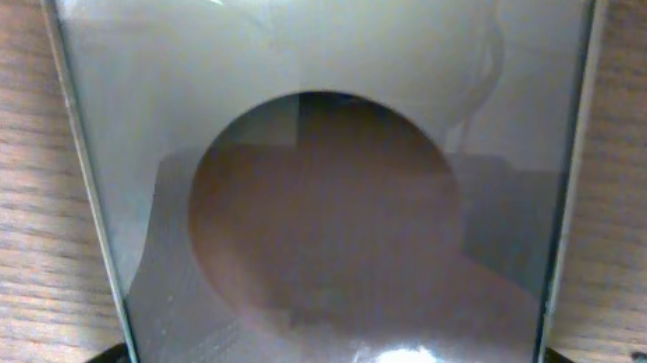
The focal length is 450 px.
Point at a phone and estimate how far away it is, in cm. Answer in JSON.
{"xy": [330, 107], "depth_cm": 7.5}
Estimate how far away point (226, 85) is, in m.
0.074
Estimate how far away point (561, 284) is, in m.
0.087
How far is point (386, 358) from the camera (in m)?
0.092
